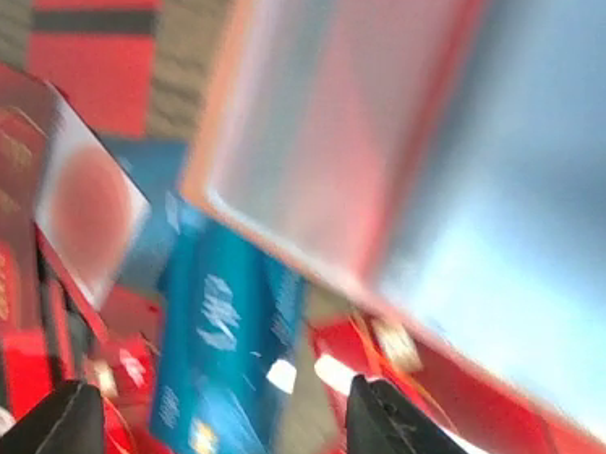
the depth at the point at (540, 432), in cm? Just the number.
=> 15.1
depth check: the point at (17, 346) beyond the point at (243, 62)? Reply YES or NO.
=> YES
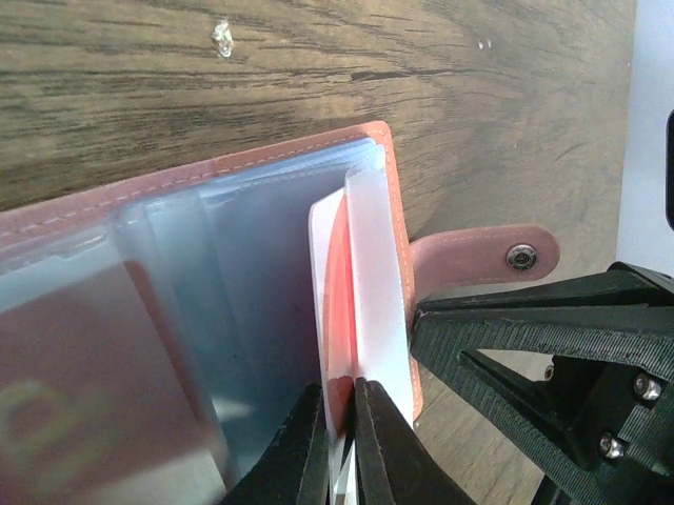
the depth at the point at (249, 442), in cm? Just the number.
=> 9.8
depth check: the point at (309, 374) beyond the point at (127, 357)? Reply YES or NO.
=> YES
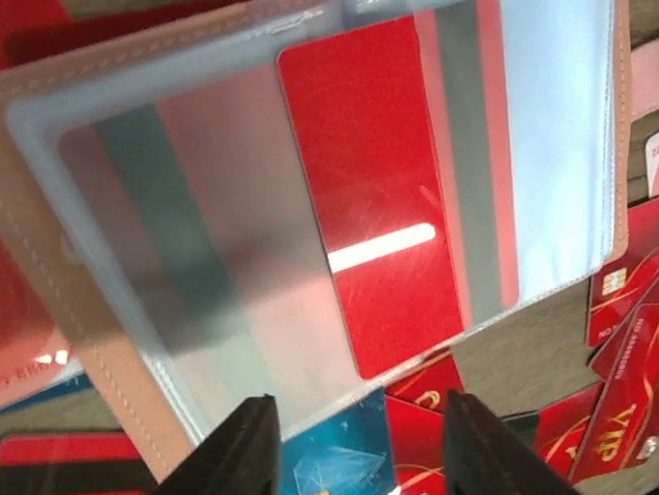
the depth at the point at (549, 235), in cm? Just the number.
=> 14.0
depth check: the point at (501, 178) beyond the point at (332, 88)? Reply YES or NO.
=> YES
